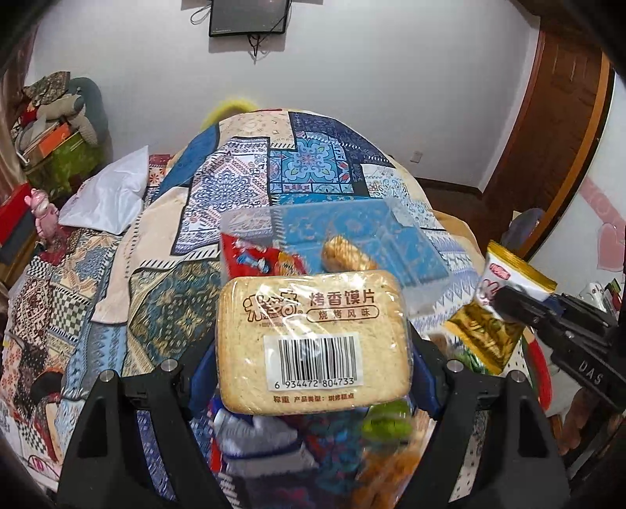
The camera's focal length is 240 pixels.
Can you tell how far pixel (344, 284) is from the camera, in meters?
About 0.089 meters.
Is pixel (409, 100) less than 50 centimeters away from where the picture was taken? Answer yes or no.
No.
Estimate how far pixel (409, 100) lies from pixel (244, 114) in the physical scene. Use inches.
About 47.6 inches.
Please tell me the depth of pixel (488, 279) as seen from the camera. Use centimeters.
About 13.9 centimeters.
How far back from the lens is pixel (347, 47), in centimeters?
About 95.9 centimeters.
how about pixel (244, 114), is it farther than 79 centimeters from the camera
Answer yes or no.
No.
